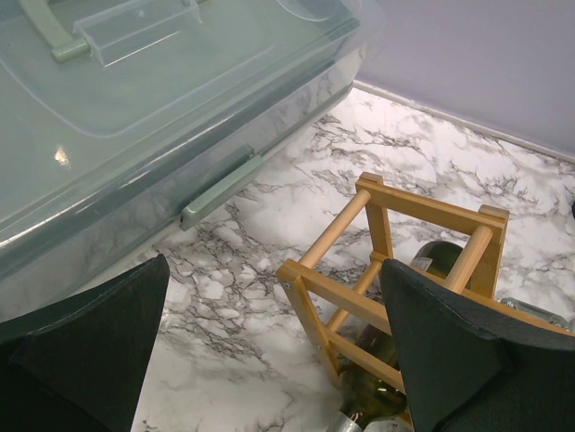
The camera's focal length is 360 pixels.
Prompt: What's the camera's distance to the point at (x=218, y=399) in centimetres? Round it. Digits only.
Response: 39

Prompt: Report the depth value at the point at (x=282, y=175). [centimetres] Round it. Digits only.
Response: 49

Prompt: Can you tell me whether the point at (x=272, y=136) or the point at (x=421, y=8) is closer to the camera?
Response: point at (x=272, y=136)

Prompt: Is the gap between the camera and the point at (x=22, y=20) smaller than 10 cm? True or false?
Response: false

Prompt: What's the depth of the point at (x=92, y=412) in this frame in centimetres? Round it. Digits only.
Response: 9

Prompt: Find the distance between the point at (x=421, y=8) and the point at (x=218, y=399). [centimetres] Round it. Digits only.
Response: 53

